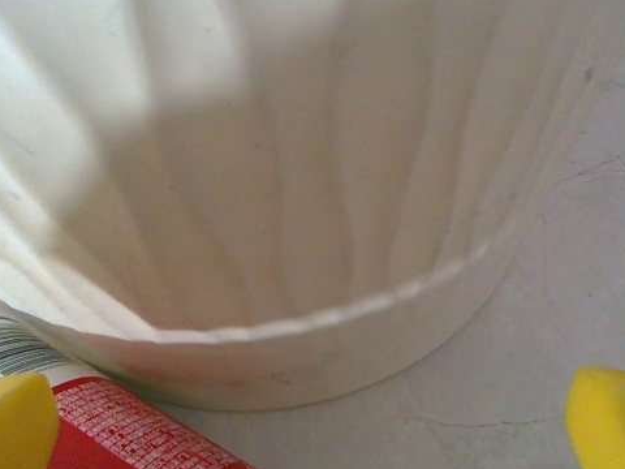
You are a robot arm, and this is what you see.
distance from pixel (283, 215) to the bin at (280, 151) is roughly 1.4 centimetres
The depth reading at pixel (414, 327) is 14.0 centimetres.
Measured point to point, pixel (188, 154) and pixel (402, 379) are 12.4 centimetres apart.
